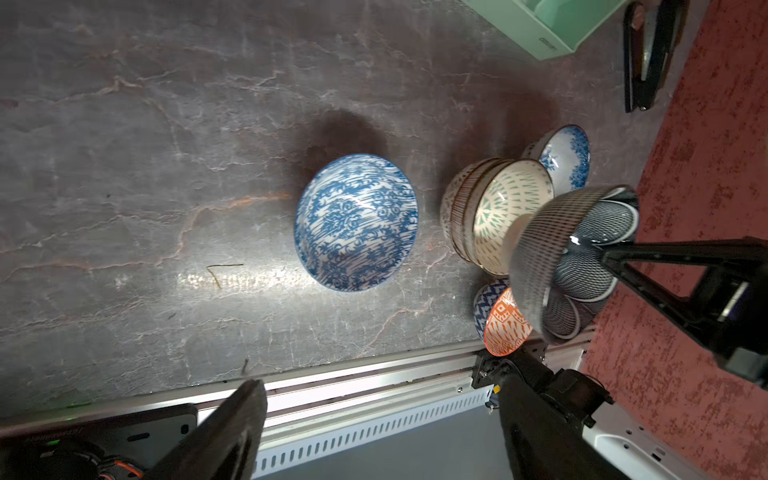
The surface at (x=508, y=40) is 0 centimeters above the table.
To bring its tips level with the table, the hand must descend 20 centimeters.
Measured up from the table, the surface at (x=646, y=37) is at 2 centimeters.
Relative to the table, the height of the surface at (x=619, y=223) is 17 centimeters.
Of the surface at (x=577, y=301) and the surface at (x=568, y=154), the surface at (x=568, y=154) is lower.
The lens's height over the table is 27 centimeters.
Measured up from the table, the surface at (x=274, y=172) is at 0 centimeters.
